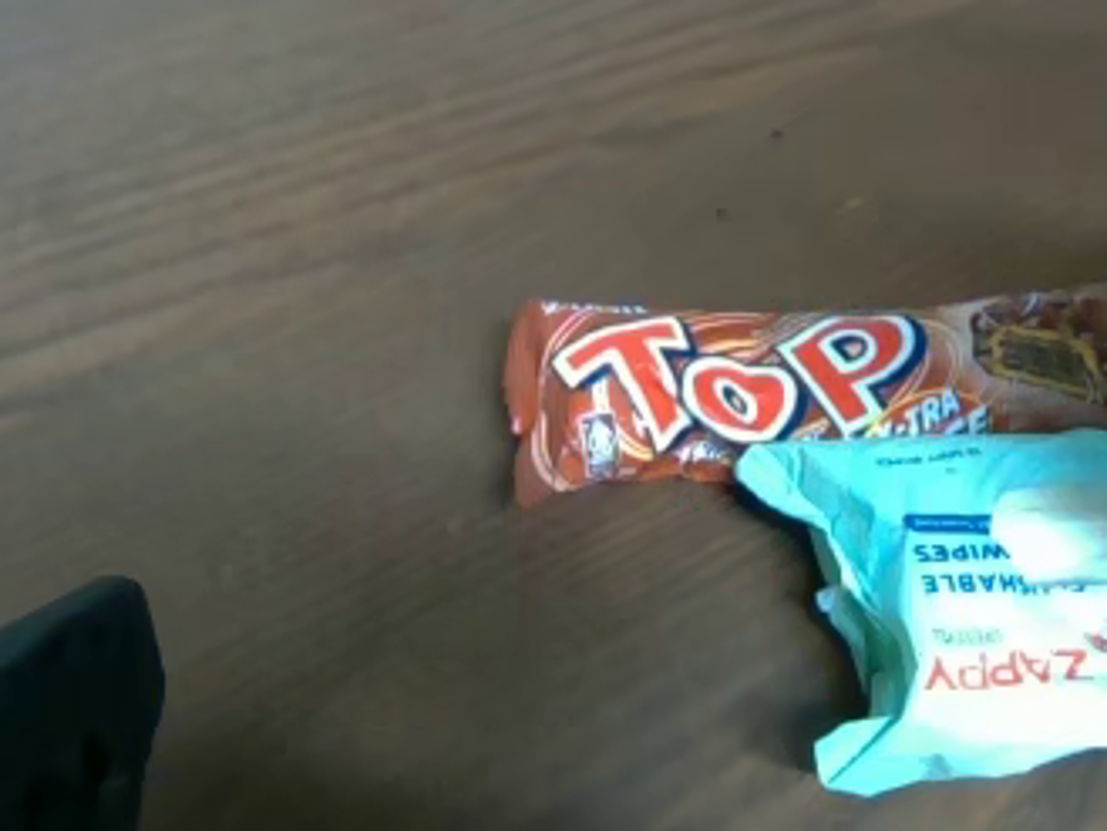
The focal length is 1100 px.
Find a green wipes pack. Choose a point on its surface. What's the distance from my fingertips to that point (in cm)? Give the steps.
Where the fingertips would meet: pixel (658, 644), depth ≈ 9.5 cm
Green wipes pack: pixel (1034, 556), depth ≈ 20.9 cm
Forward = object depth − fingertip depth = 20.9 − 9.5 = 11.4 cm
Right of the fingertips ≈ 7.1 cm
Down from the fingertips ≈ 2.3 cm
Distance = √(forward² + right² + down²) = √(11.4² + 7.1² + 2.3²) = 13.6 cm
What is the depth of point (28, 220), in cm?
30.6
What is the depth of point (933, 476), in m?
0.218
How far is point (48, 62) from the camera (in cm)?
35.2
